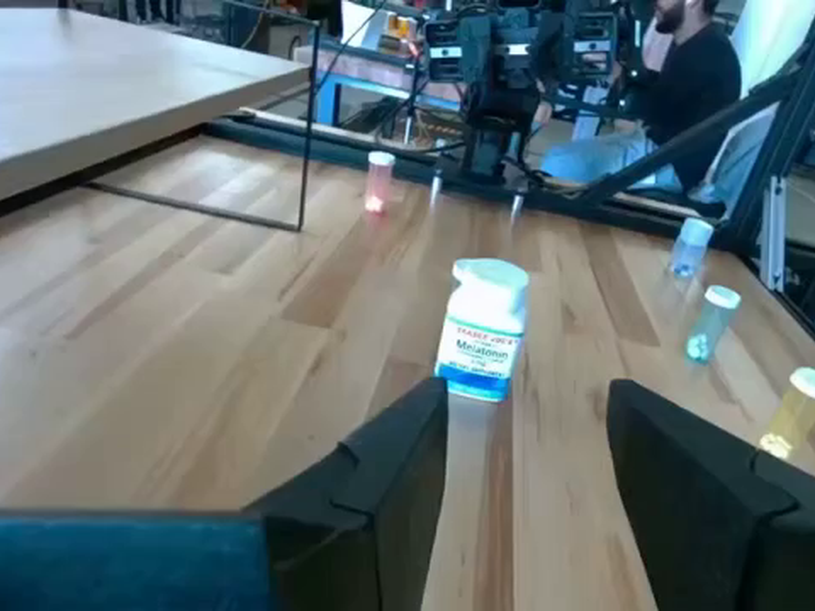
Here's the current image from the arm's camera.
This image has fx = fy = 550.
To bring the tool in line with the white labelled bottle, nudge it left.
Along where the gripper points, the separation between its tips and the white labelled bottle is 8 inches.
